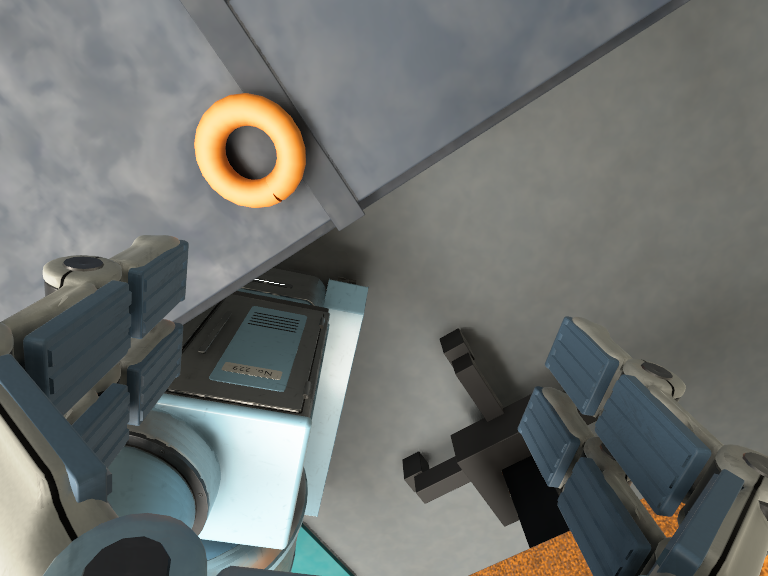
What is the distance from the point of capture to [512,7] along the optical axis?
0.29 metres

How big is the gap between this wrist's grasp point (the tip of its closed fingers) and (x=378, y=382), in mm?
1120

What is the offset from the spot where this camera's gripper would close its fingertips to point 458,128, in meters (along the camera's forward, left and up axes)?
(0.165, -0.057, 0.131)

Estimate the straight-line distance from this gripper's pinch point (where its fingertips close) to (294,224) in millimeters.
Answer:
209

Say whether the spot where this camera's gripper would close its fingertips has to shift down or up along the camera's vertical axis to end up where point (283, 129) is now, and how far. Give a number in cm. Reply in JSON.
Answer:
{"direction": "up", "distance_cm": 12.2}

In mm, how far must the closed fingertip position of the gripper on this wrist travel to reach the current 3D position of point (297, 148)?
192

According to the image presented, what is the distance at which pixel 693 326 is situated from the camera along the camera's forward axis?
1.20 metres

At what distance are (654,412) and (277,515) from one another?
605mm

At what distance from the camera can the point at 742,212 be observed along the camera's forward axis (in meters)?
1.09

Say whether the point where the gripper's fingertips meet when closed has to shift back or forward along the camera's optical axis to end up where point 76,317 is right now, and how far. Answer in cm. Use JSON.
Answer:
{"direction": "back", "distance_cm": 6.4}

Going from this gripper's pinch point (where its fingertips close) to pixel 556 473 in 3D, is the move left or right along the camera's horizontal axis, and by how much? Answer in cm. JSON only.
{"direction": "right", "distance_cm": 5.7}

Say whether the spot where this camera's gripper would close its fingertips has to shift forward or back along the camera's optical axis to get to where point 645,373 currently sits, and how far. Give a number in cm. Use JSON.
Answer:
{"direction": "back", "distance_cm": 3.2}

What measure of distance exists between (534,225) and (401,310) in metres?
0.39

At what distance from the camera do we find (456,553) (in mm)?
1506

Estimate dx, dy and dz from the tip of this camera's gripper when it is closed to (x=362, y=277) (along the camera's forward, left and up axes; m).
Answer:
(0.973, 0.050, 0.045)

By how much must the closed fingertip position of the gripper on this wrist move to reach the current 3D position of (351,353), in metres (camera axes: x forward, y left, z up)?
(0.880, 0.071, -0.133)

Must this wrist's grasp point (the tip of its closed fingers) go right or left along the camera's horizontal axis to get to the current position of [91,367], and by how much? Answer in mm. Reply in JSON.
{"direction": "left", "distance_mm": 56}

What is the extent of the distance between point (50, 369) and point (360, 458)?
4.455 ft

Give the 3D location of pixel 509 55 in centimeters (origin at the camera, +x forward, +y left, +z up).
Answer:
(29.7, -8.4, 15.6)

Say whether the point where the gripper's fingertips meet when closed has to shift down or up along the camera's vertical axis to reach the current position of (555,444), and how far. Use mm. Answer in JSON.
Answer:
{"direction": "down", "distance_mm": 30}
